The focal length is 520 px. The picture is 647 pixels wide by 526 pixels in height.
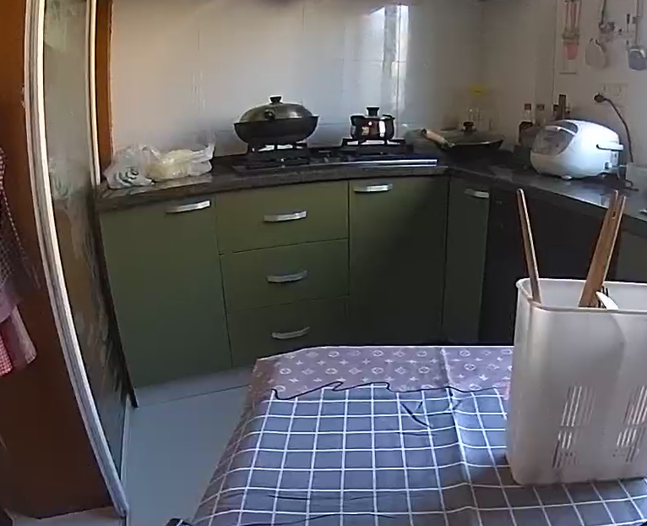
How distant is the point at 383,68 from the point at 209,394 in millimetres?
1621

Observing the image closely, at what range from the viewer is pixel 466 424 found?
1.510 ft

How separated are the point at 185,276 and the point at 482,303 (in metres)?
1.069

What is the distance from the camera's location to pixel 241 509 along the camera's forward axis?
1.212 ft

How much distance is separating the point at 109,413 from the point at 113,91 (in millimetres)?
1331

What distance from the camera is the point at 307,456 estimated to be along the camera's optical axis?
434mm

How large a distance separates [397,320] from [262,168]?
0.807 m

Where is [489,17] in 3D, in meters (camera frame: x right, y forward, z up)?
(0.752, 2.321, 1.273)

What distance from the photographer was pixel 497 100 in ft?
7.592

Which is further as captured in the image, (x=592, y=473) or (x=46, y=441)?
(x=46, y=441)

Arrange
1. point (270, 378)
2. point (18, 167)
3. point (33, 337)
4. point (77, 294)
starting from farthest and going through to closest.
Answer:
point (77, 294)
point (33, 337)
point (18, 167)
point (270, 378)

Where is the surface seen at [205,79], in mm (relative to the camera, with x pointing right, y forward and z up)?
(-524, 2130, 805)

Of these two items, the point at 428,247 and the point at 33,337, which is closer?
the point at 33,337

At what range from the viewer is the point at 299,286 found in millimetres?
1923

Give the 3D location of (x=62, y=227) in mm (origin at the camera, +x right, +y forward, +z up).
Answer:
(-699, 1270, 126)

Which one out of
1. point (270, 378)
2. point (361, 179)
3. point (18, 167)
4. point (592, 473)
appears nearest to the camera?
point (592, 473)

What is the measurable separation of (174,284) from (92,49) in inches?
37.35

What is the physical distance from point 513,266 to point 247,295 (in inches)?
36.68

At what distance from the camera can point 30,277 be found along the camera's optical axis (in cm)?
110.9

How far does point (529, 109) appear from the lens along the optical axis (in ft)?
6.940

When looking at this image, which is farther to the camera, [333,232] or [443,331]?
[443,331]

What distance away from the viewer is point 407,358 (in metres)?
0.602

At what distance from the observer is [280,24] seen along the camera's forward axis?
2.153 meters
